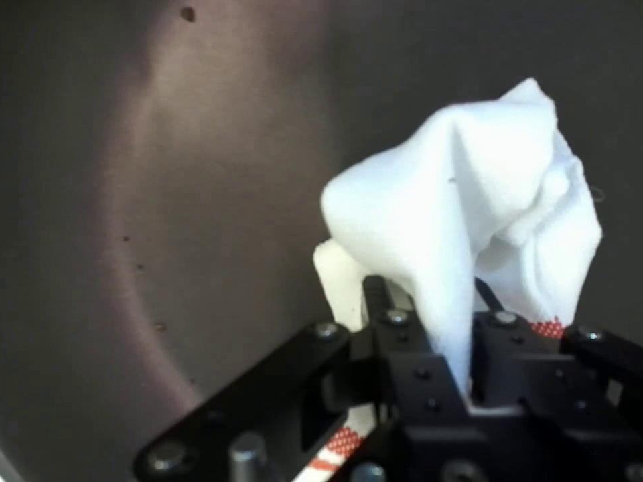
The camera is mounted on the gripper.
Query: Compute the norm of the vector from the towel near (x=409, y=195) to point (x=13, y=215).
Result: 133 millimetres
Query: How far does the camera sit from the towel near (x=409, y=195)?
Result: 135 millimetres
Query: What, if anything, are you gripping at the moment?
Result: I'm gripping a white cloth with red patterned parts.
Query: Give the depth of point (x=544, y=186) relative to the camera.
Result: 144 millimetres
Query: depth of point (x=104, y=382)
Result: 189 millimetres
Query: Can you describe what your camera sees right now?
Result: A crumpled white cloth with some red patterned areas is bunched up in my black gripper, which has visible metal screws. Behind it is a dark grey surface with a lighter, brownish curved patch on the left and a few small dark specks.
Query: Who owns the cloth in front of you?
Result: I can't tell who owns the cloth from this photo.
